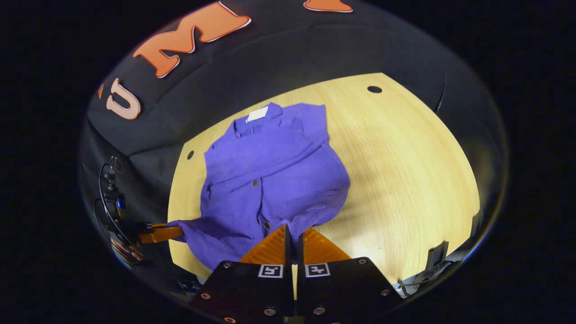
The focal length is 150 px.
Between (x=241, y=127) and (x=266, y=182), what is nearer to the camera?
(x=266, y=182)

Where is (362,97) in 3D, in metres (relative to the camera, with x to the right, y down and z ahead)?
(0.233, -0.246, 0.373)

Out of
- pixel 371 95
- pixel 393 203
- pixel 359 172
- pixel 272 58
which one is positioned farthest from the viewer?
pixel 371 95

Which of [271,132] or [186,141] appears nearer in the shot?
[271,132]

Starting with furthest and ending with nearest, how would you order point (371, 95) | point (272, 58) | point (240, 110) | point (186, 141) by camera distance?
point (186, 141), point (240, 110), point (371, 95), point (272, 58)

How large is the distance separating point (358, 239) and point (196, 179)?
54.2cm

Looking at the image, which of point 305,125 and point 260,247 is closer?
point 260,247

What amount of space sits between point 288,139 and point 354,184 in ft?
0.70

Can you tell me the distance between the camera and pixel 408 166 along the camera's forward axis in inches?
9.20

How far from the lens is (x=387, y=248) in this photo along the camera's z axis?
0.584 ft

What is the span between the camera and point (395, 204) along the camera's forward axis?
0.704 ft

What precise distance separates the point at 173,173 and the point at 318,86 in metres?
1.02

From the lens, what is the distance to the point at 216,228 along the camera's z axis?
0.945 ft

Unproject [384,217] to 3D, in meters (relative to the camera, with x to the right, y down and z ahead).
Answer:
(0.179, 0.110, 0.211)

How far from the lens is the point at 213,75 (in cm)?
33.3

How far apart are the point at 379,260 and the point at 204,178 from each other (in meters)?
0.56

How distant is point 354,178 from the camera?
27.3cm

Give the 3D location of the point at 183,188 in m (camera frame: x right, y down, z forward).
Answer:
(-0.438, 0.106, 0.477)

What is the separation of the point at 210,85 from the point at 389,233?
66.9 centimetres

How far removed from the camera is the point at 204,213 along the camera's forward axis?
0.34 metres

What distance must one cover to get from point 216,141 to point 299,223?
1.638 ft

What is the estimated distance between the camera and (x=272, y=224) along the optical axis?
0.27 metres

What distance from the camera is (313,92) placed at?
1.511 ft
